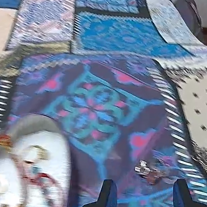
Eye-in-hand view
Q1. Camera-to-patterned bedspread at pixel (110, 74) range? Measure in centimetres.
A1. 26.9

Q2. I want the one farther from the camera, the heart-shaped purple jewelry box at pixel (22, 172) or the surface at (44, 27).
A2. surface at (44, 27)

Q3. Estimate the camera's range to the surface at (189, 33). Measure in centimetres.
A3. 58.5

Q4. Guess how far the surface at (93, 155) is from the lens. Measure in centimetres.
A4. 20.2

